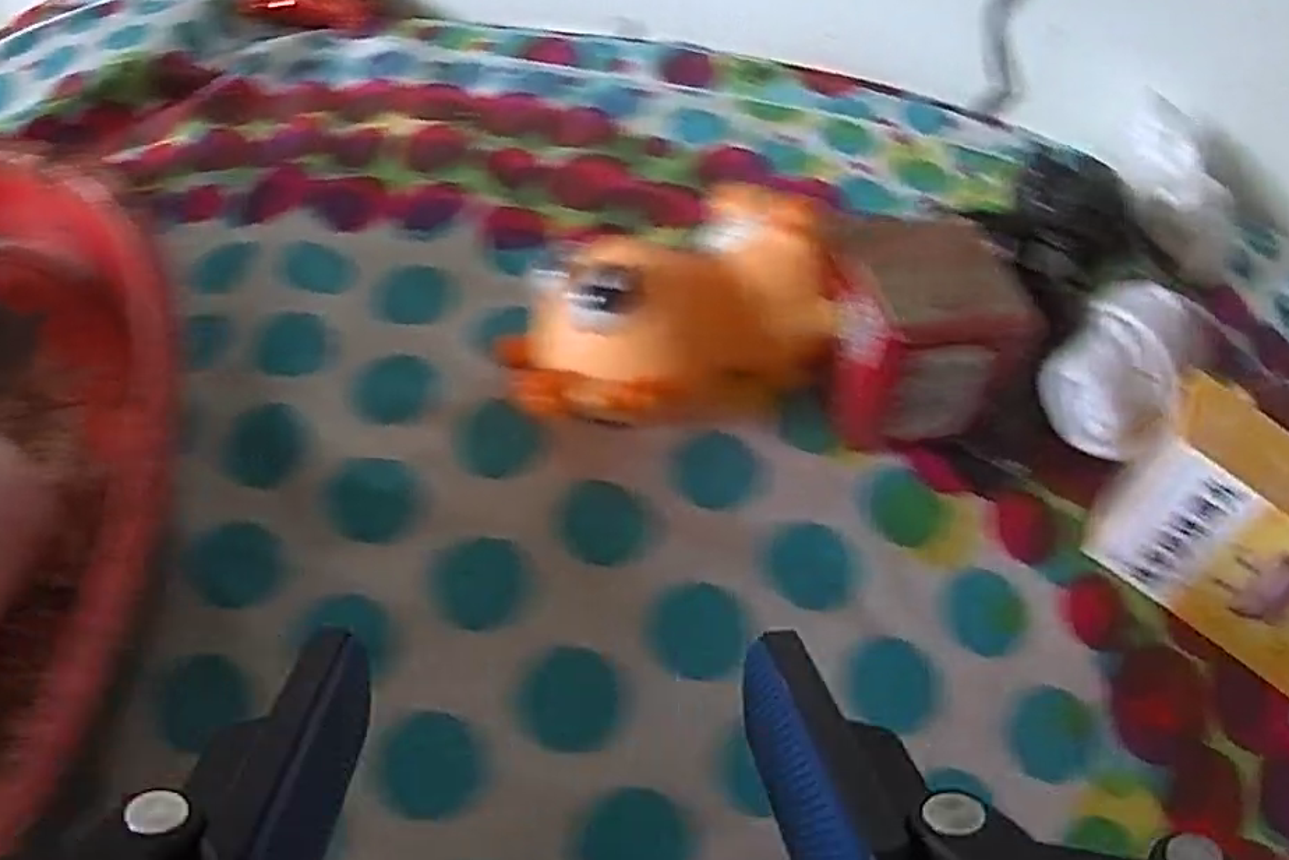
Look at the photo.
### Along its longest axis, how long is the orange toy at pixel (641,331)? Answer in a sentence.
The object referred to as the orange toy at pixel (641,331) is roughly 8.2 cm long.

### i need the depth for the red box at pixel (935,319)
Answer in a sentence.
The depth of the red box at pixel (935,319) is 18.5 cm.

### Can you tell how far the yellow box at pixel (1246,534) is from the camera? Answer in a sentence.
The image puts the yellow box at pixel (1246,534) at a depth of 15.2 cm.

